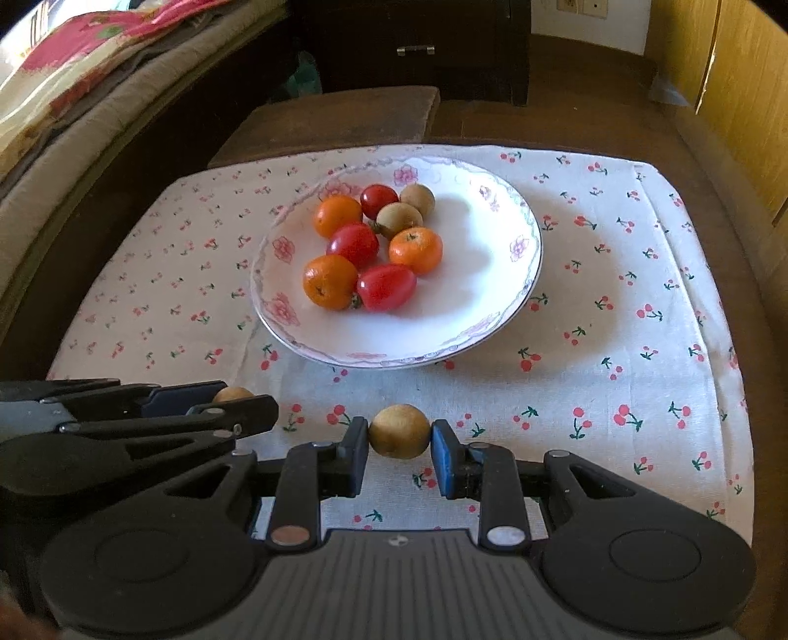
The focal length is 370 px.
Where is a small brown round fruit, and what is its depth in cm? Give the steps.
Pixel: (400, 427)
Edges: (399, 404), (399, 458)
Apparent span = 458 - 404 = 54 px
True span ≈ 2.1 cm
Depth = focal length * true span / apparent span = 370 * 2.1 / 54 = 14.4 cm
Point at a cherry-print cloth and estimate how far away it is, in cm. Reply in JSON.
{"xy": [616, 368], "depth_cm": 18.8}
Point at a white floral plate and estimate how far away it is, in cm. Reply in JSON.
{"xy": [485, 276], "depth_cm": 22.5}
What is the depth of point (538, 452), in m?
0.178
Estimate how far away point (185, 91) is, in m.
0.414
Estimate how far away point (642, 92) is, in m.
0.800
